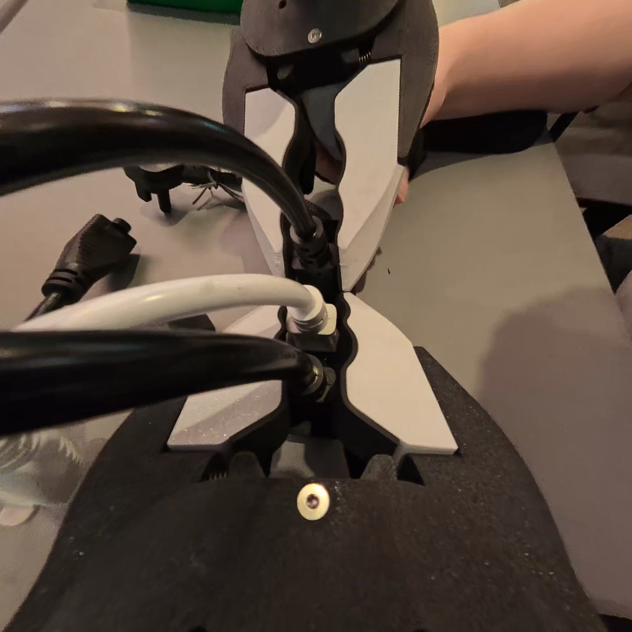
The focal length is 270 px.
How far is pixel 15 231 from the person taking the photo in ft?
0.664

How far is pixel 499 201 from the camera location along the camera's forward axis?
22.3cm

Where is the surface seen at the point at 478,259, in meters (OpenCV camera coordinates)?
(0.124, -0.043, 0.203)

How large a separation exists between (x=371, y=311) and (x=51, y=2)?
1.791 ft

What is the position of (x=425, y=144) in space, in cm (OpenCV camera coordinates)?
(9.7, -15.2, 23.5)

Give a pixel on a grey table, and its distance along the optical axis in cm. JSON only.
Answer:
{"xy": [479, 273], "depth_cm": 19.8}

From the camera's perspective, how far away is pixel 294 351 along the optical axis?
0.071 metres

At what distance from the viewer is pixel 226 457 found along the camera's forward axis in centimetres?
6.2

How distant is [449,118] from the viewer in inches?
8.79

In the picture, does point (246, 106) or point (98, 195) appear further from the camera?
point (98, 195)

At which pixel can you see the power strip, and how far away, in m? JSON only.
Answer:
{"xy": [313, 342], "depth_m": 0.112}

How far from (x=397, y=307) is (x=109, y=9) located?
48.7cm

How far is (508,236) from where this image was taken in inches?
8.29

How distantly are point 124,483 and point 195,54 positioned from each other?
40.5 centimetres

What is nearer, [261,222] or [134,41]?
[261,222]

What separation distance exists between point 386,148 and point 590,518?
0.715 ft

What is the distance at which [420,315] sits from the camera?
185mm

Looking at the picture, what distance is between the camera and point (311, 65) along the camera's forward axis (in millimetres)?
121

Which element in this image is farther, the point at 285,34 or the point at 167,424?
the point at 285,34
